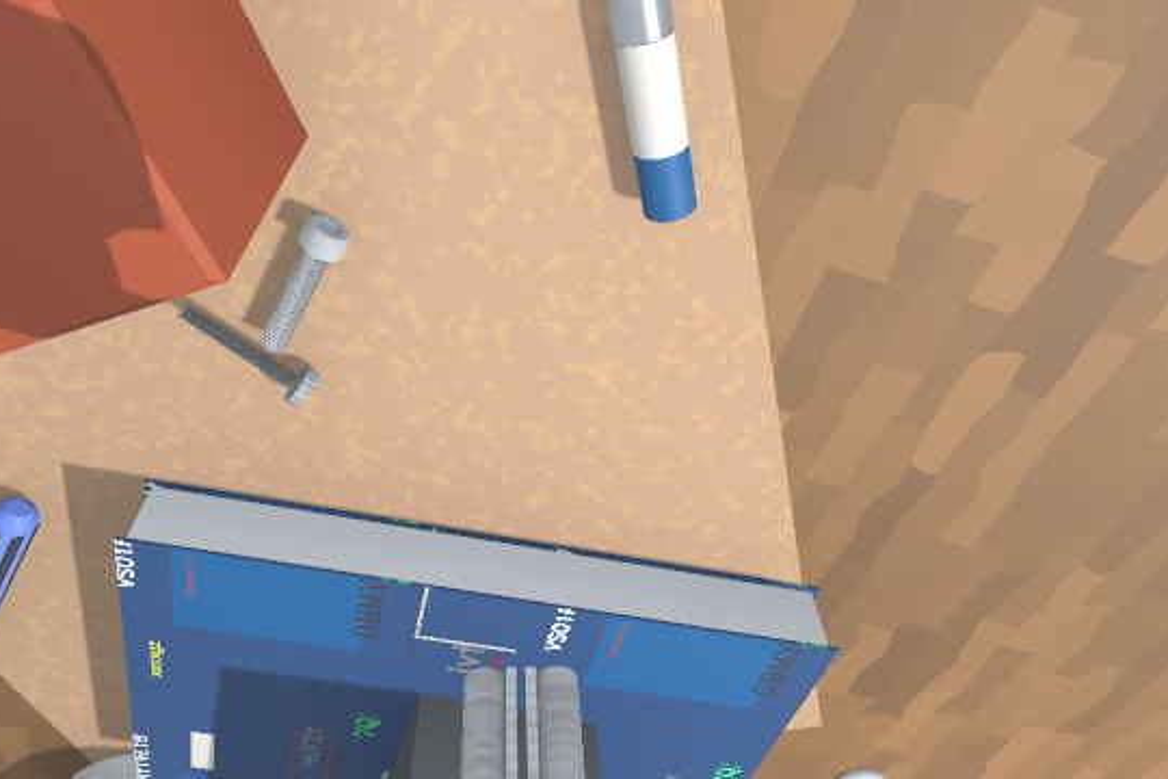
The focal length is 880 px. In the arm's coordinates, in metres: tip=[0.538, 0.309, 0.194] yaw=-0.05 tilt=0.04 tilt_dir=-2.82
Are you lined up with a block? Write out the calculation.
Block: pixel (40, 165)
Going straight down, the gripper lands at: (529, 267)
Offset right in the image ≈ -0.062 m
Offset up in the image ≈ 0.048 m
Image right, in the arm's axes = (cos(yaw), sin(yaw)) = (cos(-0.05), sin(-0.05)) = (0.999, -0.050)
Image up, in the arm's axes = (-sin(yaw), cos(yaw)) = (0.050, 0.999)
Move = offset right × image right + offset up × image up = -0.062 × (0.999, -0.050) + 0.048 × (0.050, 0.999) = (-0.060, 0.051) m
New position = tip + move = (0.538, 0.309) + (-0.060, 0.051) = (0.478, 0.360) m
Distance to move = √((-0.060)² + 0.051²) = 0.079 m
Lined up (within 0.02 m)? 0.079 ≥ 0.02, so no
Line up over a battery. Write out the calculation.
Battery: pixel (654, 107)
Going straight down, the gripper lands at: (529, 267)
Offset right in the image ≈ 0.022 m
Offset up in the image ≈ 0.038 m
Image right, in the arm's axes = (cos(yaw), sin(yaw)) = (cos(-0.05), sin(-0.05)) = (0.999, -0.050)
Image up, in the arm's axes = (-sin(yaw), cos(yaw)) = (0.050, 0.999)
Move = offset right × image right + offset up × image up = 0.022 × (0.999, -0.050) + 0.038 × (0.050, 0.999) = (0.024, 0.037) m
New position = tip + move = (0.538, 0.309) + (0.024, 0.037) = (0.562, 0.346) m
Distance to move = √(0.024² + 0.037²) = 0.044 m
Lined up already (within 0.02 m)? 0.044 ≥ 0.02, so no
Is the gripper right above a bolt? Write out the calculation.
Bolt: pixel (306, 278)
Going straight down, the gripper lands at: (529, 267)
Offset right in the image ≈ -0.046 m
Offset up in the image ≈ 0.002 m
Image right, in the arm's axes = (cos(yaw), sin(yaw)) = (cos(-0.05), sin(-0.05)) = (0.999, -0.050)
Image up, in the arm's axes = (-sin(yaw), cos(yaw)) = (0.050, 0.999)
Move = offset right × image right + offset up × image up = -0.046 × (0.999, -0.050) + 0.002 × (0.050, 0.999) = (-0.046, 0.004) m
New position = tip + move = (0.538, 0.309) + (-0.046, 0.004) = (0.492, 0.313) m
Distance to move = √((-0.046)² + 0.004²) = 0.046 m
Lined up (within 0.02 m)? 0.046 ≥ 0.02, so no
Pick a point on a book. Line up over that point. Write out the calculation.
Book: pixel (416, 606)
Going straight down, the gripper lands at: (529, 267)
Offset right in the image ≈ -0.030 m
Offset up in the image ≈ -0.086 m
Image right, in the arm's axes = (cos(yaw), sin(yaw)) = (cos(-0.05), sin(-0.05)) = (0.999, -0.050)
Image up, in the arm's axes = (-sin(yaw), cos(yaw)) = (0.050, 0.999)
Move = offset right × image right + offset up × image up = -0.030 × (0.999, -0.050) + (-0.086) × (0.050, 0.999) = (-0.034, -0.084) m
New position = tip + move = (0.538, 0.309) + (-0.034, -0.084) = (0.504, 0.225) m
Distance to move = √((-0.034)² + (-0.084)²) = 0.091 m
Lined up already (within 0.02 m)? 0.091 ≥ 0.02, so no
